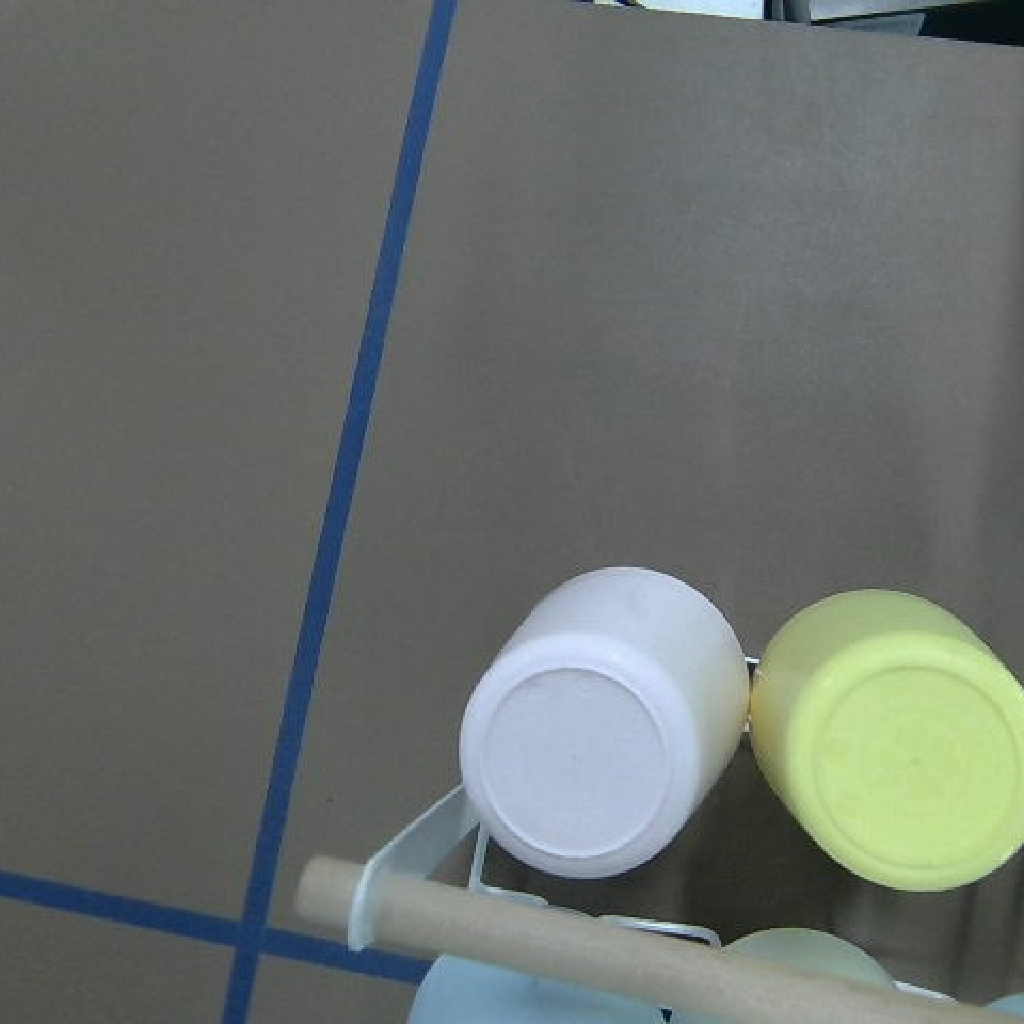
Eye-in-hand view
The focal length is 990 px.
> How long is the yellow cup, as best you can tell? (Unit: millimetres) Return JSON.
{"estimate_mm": 81}
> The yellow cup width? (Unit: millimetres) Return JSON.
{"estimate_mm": 57}
